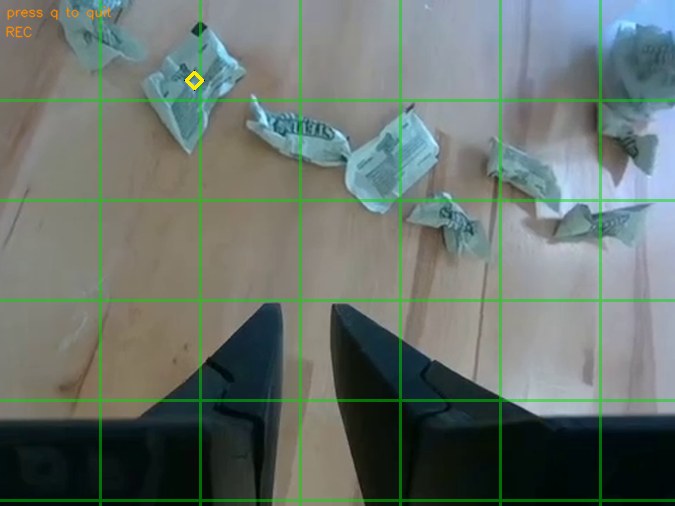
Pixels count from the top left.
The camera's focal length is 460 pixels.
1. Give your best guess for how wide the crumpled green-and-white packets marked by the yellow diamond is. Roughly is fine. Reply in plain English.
Something like 3cm.
